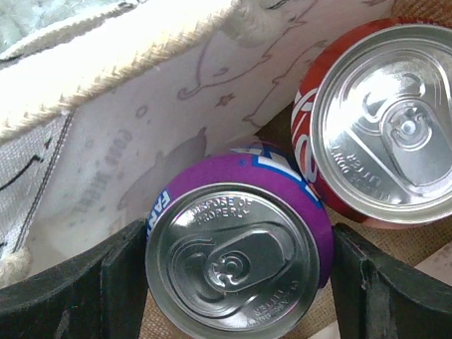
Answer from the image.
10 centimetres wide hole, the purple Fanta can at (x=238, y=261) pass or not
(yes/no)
yes

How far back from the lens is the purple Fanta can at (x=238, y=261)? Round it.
11 centimetres

